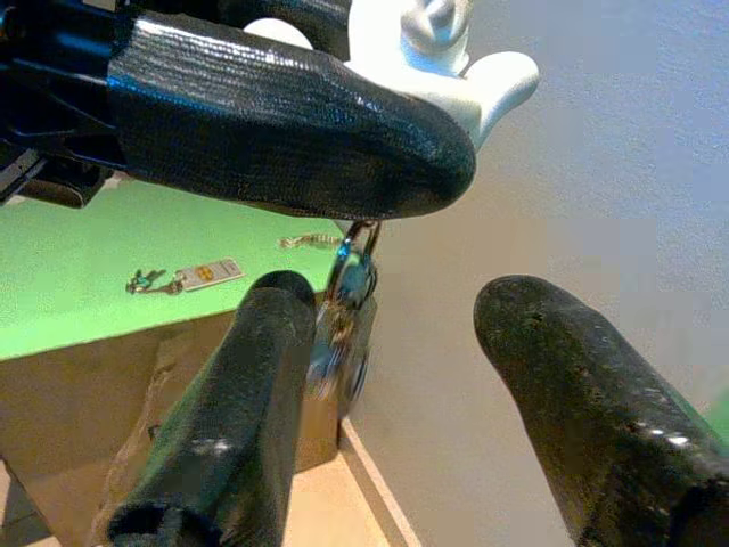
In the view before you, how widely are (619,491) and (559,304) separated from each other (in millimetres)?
32

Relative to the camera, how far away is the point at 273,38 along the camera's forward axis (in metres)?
0.078

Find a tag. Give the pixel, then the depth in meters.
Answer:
(183, 277), 0.639 meters

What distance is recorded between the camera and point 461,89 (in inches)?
3.79

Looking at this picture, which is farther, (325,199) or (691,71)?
(691,71)

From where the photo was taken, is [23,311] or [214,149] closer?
[214,149]

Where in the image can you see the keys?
(343,313)

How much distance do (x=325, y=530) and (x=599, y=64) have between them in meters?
0.872

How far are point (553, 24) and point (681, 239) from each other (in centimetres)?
17.2

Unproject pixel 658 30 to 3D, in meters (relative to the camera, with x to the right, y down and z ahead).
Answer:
(0.170, -0.138, 0.261)

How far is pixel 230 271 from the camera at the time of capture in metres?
0.651

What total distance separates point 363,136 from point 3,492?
113.1cm

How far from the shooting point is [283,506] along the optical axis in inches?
2.64

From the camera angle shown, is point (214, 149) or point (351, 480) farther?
point (351, 480)

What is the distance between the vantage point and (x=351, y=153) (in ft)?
0.263

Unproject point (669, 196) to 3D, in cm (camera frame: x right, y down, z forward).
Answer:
(18.5, -4.5, 27.5)

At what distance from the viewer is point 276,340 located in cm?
7.4

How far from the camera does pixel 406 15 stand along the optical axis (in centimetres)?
8.6

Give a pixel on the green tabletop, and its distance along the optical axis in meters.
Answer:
(104, 301), 0.599 meters

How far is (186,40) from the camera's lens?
73 mm
